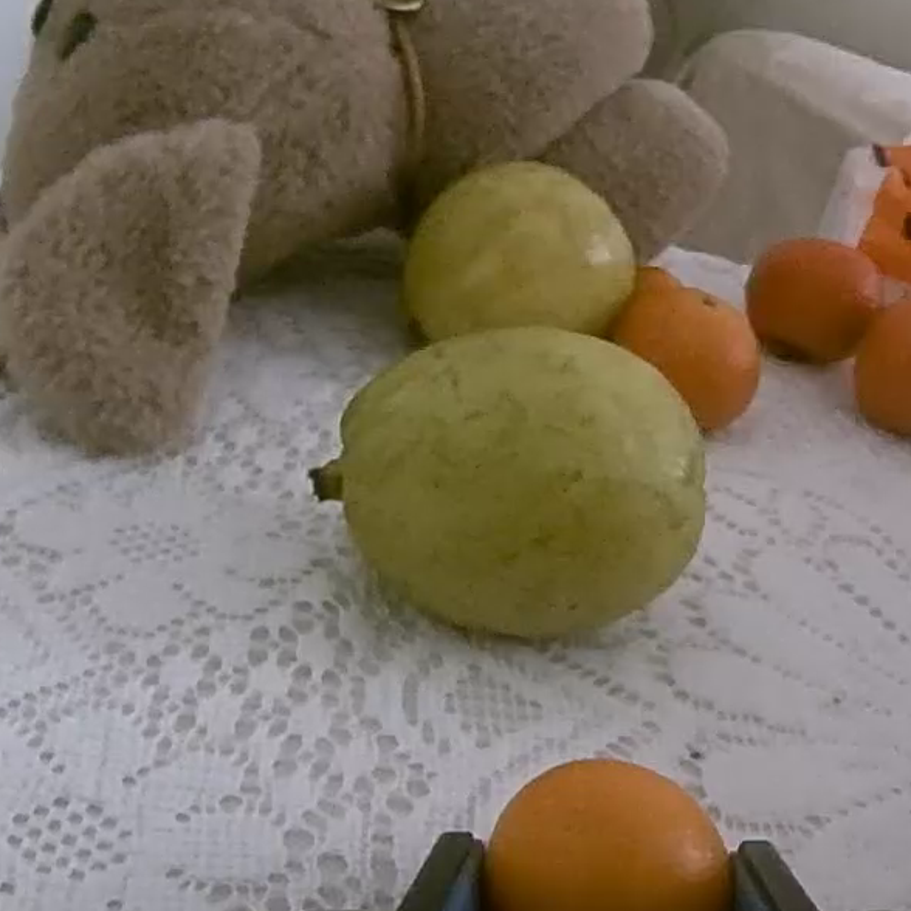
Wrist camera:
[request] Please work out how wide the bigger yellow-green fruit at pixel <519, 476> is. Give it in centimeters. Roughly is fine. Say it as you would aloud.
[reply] Six centimetres
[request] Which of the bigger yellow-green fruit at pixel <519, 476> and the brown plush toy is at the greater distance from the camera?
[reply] The brown plush toy
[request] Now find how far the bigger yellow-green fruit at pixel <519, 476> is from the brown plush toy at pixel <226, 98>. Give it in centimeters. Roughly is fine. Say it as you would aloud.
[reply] Fourteen centimetres
